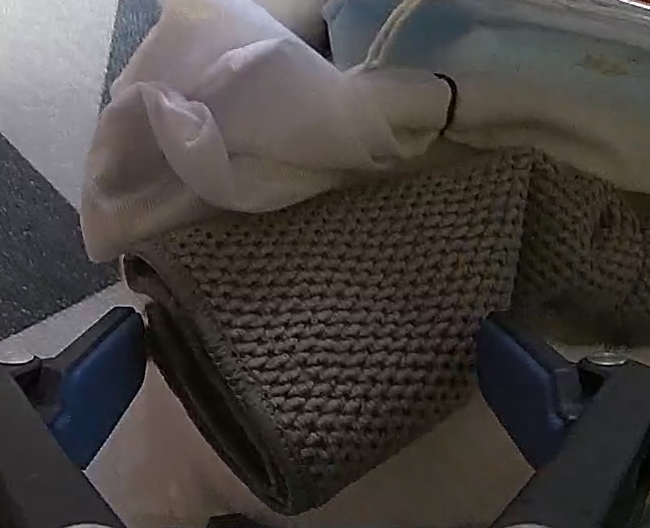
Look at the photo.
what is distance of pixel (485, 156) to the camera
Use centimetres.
16.7
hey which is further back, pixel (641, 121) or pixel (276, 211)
pixel (641, 121)
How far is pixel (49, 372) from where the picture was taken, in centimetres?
10.5
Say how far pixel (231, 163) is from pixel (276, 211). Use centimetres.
1.3
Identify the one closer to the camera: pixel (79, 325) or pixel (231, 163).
pixel (231, 163)
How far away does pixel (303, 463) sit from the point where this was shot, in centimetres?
13.2
